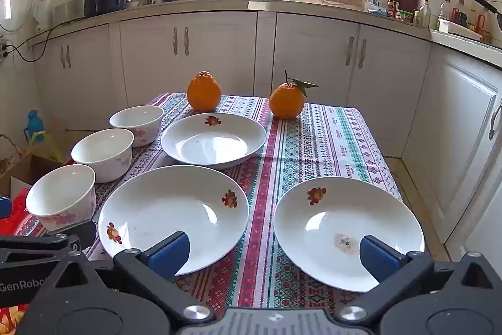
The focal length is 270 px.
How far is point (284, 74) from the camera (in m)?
1.20
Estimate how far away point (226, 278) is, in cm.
25.3
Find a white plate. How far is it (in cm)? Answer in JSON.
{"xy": [196, 201], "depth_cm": 34.0}
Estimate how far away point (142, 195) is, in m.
0.32
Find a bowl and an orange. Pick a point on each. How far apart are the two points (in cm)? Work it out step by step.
Bowl: pixel (107, 149), depth ≈ 38.5 cm
Orange: pixel (204, 91), depth ≈ 56.1 cm
Offset in the image plane ≈ 19.1 cm
Depth offset = 56.1 - 38.5 = 17.6 cm
Total distance = √(offset in the image plane² + depth offset²) = √(19.1² + 17.6²) = 26.0 cm
